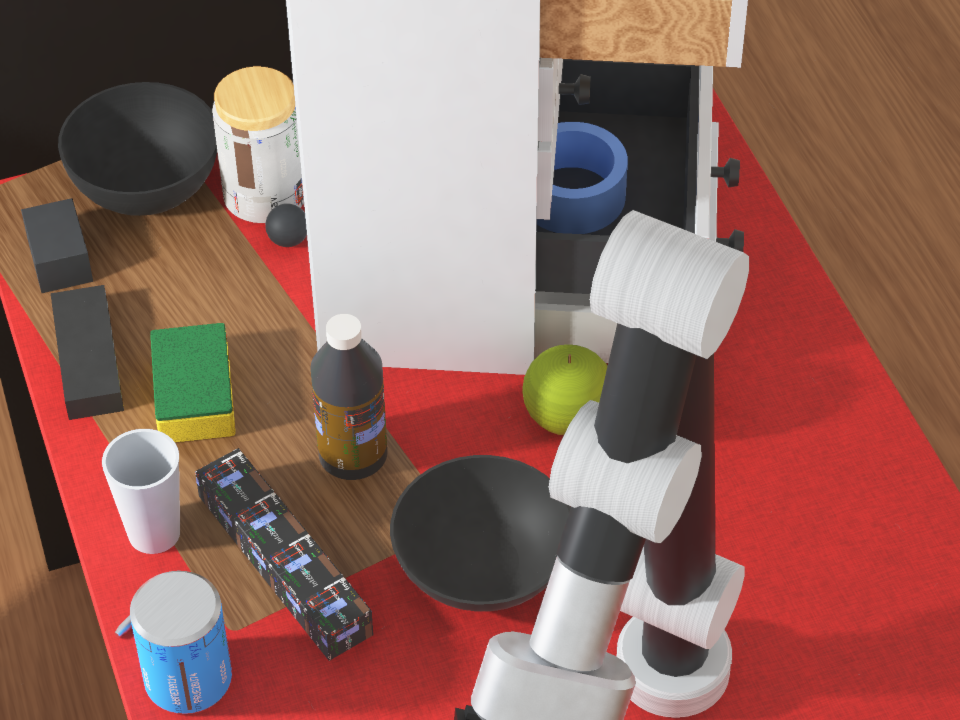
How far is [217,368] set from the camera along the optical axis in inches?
85.81

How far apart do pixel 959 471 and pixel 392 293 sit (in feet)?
4.449

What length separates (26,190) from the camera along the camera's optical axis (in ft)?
7.824

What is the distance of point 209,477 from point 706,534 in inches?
20.08

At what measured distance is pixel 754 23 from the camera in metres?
3.866

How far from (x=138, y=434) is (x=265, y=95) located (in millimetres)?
395

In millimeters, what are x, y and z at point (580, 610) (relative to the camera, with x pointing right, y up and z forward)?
(68, -171, 1616)

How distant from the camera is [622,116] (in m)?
2.297

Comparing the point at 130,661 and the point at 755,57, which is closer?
the point at 130,661

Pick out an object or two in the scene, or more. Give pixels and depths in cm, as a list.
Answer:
- cup (145, 487): 200.7 cm
- block (57, 245): 227.7 cm

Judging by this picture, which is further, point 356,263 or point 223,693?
point 356,263

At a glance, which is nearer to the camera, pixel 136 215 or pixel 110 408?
pixel 110 408

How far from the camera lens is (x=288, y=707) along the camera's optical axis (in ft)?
6.530

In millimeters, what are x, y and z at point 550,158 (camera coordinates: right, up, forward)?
(60, 172, 2021)

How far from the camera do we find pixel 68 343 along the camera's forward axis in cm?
221.7

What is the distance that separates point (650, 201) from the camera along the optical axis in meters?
2.223

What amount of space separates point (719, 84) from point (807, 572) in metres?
1.810

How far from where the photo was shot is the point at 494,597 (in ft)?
6.740
